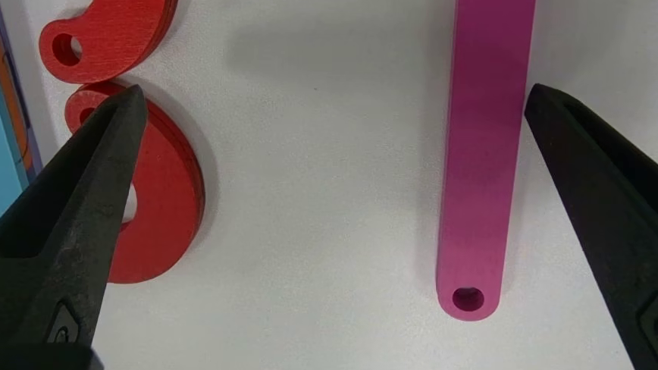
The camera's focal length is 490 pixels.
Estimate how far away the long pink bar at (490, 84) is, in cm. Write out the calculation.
Real span ≈ 1.8 cm
Edge pixels: (451, 81), (524, 88)
Span in pixels = √((524 - 451)² + (88 - 81)²) = 73 px
Distance from the camera = focal length · real span / span in pixels = 490 · 1.8 / 73 = 12.1 cm
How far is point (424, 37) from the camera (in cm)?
12.8
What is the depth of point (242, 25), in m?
0.14
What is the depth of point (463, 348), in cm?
15.8
